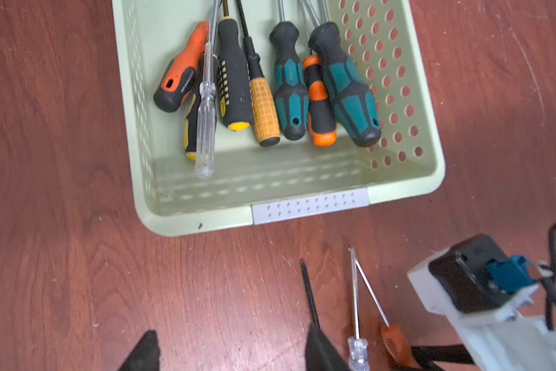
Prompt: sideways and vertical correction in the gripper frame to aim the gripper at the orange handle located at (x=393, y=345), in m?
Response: Right 0.134 m, then down 0.155 m

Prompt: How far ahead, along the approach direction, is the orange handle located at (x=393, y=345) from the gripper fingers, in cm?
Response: Approx. 10.0 cm

